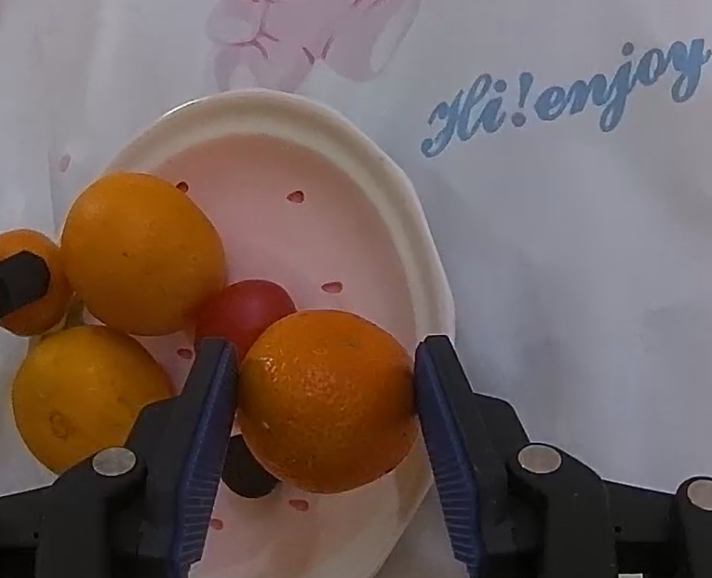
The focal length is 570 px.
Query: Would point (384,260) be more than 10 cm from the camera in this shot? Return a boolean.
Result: true
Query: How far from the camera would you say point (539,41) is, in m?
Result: 0.165 m
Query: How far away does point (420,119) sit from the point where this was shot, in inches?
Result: 7.2 in
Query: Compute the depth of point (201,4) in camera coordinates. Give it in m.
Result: 0.247 m
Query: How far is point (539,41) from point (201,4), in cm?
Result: 16.8 cm
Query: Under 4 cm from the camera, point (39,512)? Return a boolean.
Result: false
